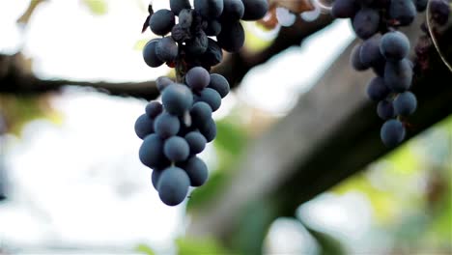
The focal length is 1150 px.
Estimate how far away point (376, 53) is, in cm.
59.1
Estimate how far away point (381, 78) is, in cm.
60.4
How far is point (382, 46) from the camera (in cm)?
58.1
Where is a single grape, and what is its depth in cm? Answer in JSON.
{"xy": [173, 185], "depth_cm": 51.3}
